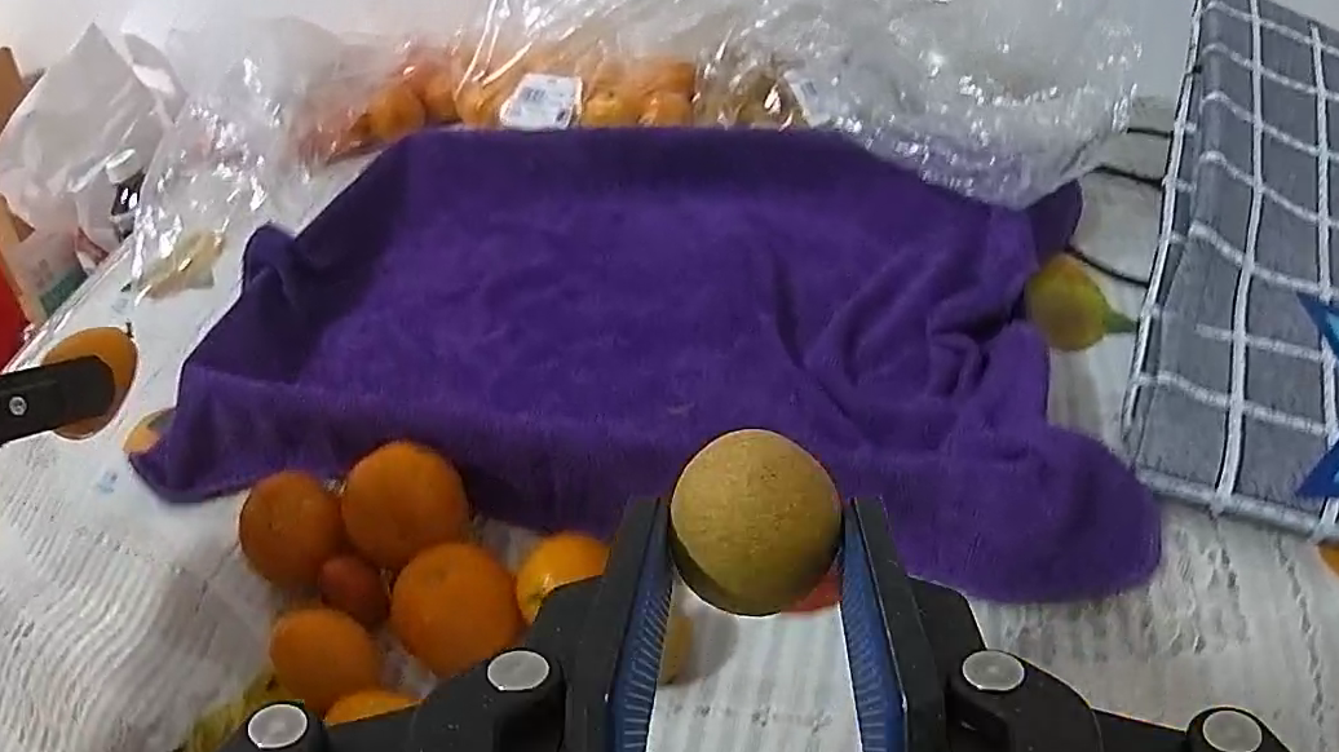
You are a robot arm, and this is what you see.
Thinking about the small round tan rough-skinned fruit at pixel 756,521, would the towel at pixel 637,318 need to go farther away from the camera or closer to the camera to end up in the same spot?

Closer.

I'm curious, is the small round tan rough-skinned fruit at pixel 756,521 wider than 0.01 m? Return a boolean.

True

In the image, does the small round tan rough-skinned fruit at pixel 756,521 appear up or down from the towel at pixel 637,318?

Down.

